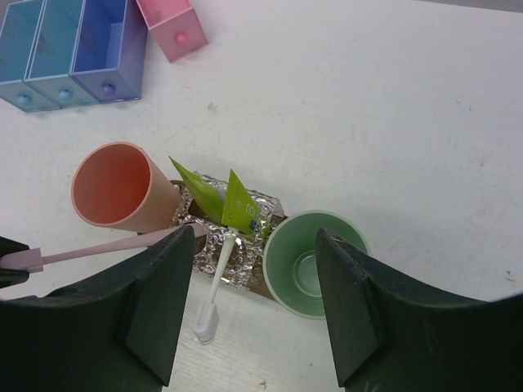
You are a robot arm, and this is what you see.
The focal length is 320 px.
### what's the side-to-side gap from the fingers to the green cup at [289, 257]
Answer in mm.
36 to the right

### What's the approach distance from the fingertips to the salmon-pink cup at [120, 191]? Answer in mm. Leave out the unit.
167

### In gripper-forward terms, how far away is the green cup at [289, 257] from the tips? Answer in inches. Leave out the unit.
3.7

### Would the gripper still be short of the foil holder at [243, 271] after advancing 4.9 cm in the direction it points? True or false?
true

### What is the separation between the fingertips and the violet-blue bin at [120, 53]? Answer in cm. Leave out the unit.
44.3

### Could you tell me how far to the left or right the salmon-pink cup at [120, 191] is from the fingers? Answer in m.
0.162 to the left

